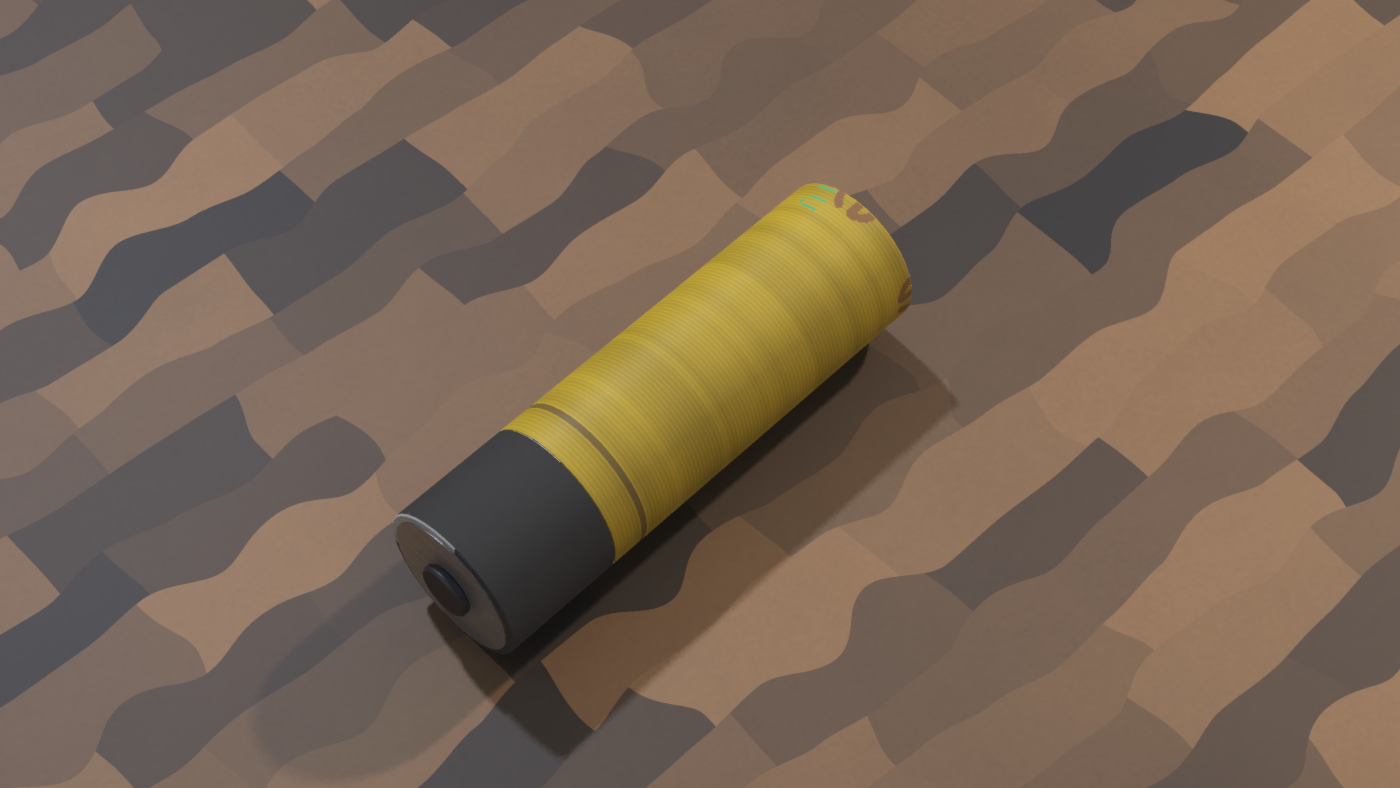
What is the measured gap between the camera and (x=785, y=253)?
0.296 metres

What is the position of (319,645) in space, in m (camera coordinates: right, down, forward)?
(-0.046, 0.030, 0.289)

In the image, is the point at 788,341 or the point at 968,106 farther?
the point at 968,106

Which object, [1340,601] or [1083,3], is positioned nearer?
[1340,601]

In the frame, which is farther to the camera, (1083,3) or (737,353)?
(1083,3)

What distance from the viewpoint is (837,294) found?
0.971 feet

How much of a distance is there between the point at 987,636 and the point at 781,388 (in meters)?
0.039

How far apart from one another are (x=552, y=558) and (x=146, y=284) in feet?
0.260

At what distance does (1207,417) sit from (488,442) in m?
0.093

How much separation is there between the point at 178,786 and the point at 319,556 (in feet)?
0.111

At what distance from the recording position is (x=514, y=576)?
274 mm

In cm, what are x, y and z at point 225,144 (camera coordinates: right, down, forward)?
(-6.6, -3.5, 33.4)

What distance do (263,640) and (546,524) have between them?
0.040 meters

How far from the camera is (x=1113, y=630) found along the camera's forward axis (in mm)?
290

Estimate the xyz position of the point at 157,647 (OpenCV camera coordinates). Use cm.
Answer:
(-6.5, 3.1, 28.9)

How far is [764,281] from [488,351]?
4.2cm

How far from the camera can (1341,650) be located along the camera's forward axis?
0.288m

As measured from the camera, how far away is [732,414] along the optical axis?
289 millimetres

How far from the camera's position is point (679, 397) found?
28.5 centimetres

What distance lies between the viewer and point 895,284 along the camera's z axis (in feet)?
0.989

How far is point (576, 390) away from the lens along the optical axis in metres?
0.286
